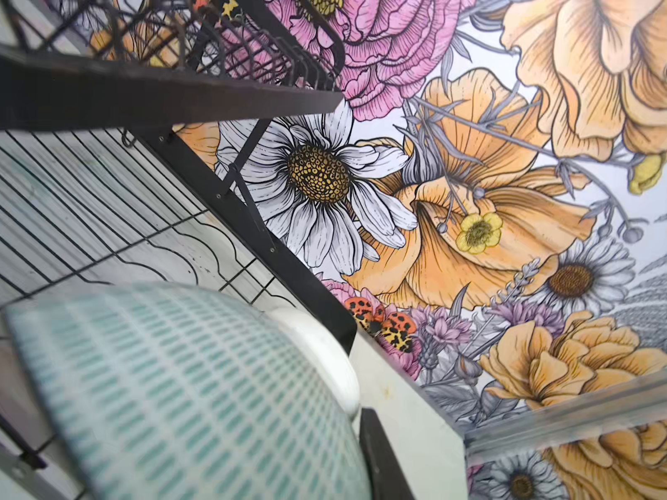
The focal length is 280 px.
**Pixel [319, 164] is how far from the camera?**
43.8 cm.

**Is pixel [244, 201] further away from the camera than pixel [482, 355]?**
No.

**how far apart pixel [621, 340] and pixel [220, 188]**
61.0 cm.

**depth of pixel [220, 188]**
37.0 cm.

**What's the camera's distance to pixel [430, 58]?**
34.8 cm.

**Measure pixel [482, 355] to pixel [430, 58], straight line.**
43.8 cm.

**depth from camera for pixel [621, 340]**
40.3 cm.

